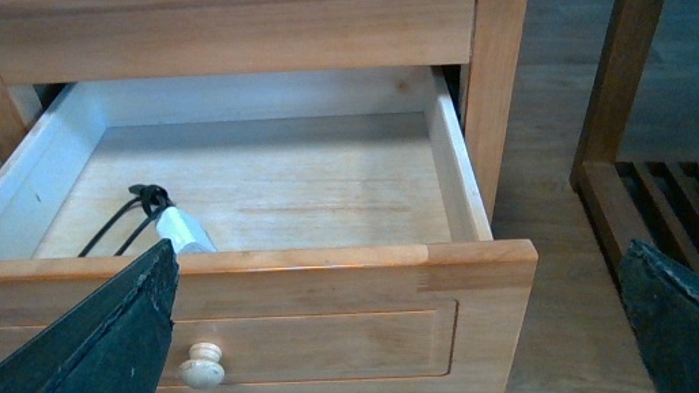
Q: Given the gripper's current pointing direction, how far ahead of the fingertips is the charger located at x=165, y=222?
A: approx. 23.8 cm
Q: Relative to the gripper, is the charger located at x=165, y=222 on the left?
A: yes
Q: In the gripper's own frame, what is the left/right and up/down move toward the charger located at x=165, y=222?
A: left 14.2 cm, down 19.0 cm
